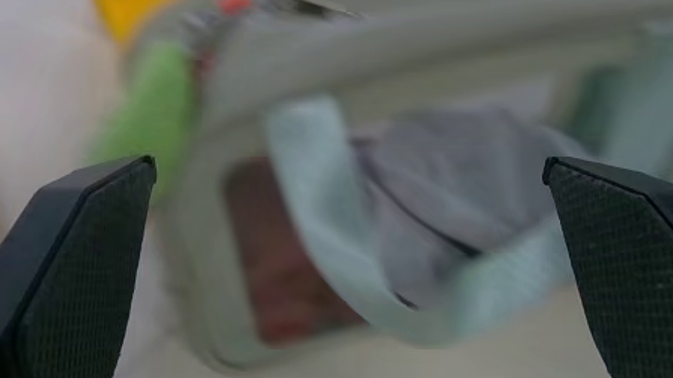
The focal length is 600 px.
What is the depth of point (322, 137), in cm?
19.8
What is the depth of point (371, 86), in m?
0.204
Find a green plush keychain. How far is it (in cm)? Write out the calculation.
Pixel: (152, 124)
Edge pixels: (125, 99), (190, 134)
Size in the image = sqrt((190 - 125)^2 + (134 - 99)^2) = 74 px
Actual size ≈ 2.3 cm
Depth = focal length * actual size / size in the image = 600 * 2.3 / 74 = 18.6 cm
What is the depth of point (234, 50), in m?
0.204
